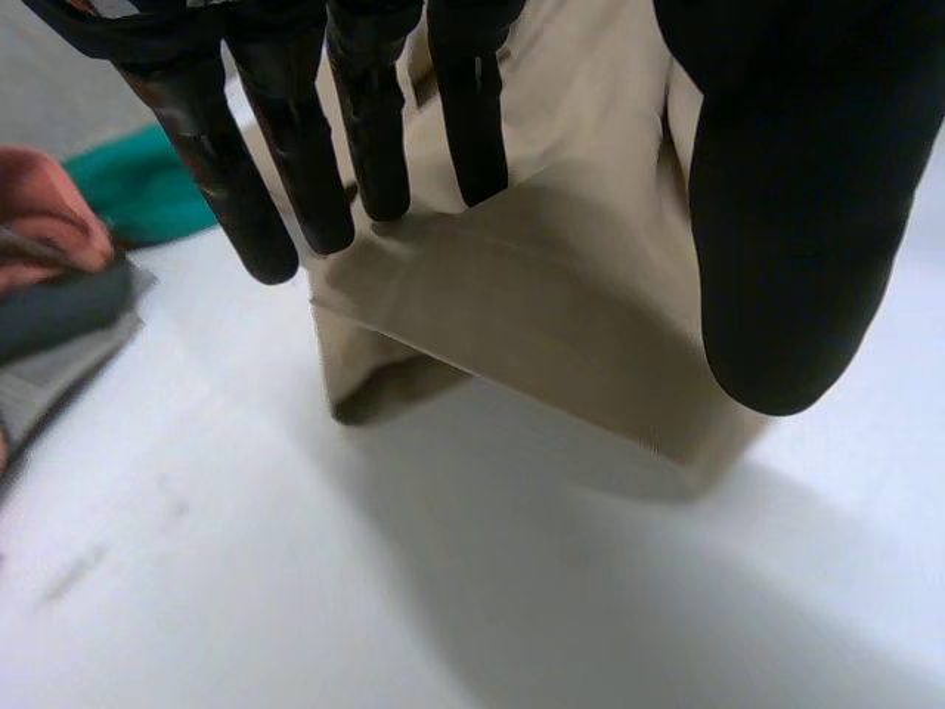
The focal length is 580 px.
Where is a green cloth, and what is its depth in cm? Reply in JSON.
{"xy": [136, 183], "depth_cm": 39.1}
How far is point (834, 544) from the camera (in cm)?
15.2
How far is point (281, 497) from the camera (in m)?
0.21
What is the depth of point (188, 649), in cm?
18.3
